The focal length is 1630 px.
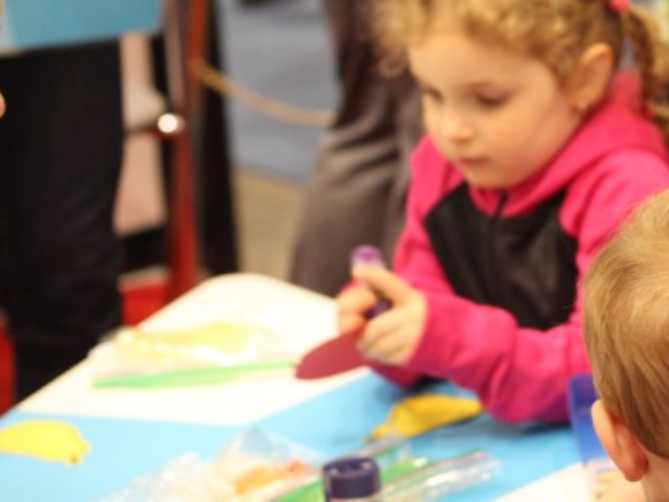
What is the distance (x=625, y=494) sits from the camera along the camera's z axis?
1336mm

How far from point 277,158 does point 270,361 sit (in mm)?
3056

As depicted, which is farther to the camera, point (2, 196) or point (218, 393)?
point (2, 196)

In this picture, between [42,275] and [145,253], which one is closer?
[42,275]

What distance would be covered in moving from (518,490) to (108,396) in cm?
53

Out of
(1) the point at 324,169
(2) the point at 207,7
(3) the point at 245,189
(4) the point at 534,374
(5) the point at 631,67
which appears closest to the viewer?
(4) the point at 534,374

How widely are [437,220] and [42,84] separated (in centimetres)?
78

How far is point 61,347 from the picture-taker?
8.83 feet

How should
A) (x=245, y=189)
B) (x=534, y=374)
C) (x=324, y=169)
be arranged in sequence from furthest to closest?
(x=245, y=189) > (x=324, y=169) > (x=534, y=374)

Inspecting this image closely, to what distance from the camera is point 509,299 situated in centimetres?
199

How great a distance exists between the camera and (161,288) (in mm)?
4164

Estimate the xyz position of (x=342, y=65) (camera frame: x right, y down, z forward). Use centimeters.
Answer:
(1, -33, 288)

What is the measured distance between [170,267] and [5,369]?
1.61 ft

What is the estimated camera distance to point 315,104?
16.8ft

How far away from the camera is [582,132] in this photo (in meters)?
1.93

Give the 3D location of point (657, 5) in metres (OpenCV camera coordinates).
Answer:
(0.55, -0.42, 2.78)

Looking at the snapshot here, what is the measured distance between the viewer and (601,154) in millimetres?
1904

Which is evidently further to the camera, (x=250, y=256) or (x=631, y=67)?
(x=250, y=256)

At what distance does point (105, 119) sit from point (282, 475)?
3.60 feet

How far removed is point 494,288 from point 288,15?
3966 millimetres

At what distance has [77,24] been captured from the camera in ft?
8.19

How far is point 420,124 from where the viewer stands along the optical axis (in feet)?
9.12

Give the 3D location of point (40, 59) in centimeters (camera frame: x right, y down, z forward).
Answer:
(-44, -29, 252)
